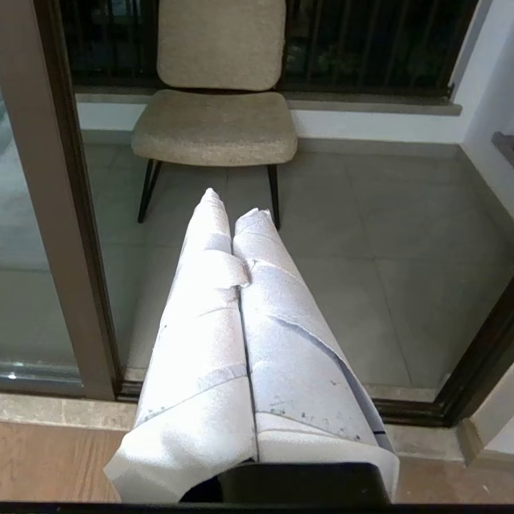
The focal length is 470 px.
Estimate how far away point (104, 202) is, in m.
2.04
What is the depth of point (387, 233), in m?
1.92
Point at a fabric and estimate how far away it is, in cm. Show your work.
Location: (198, 129)
Endpoints: (135, 126), (294, 130)
Size in pixels = √((294 - 135)² + (130 - 126)²) = 159 px
Real size ≈ 61.7 cm
Depth = focal length · real size / size in pixels = 470 · 61.7 / 159 = 182.4 cm
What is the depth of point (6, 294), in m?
1.10
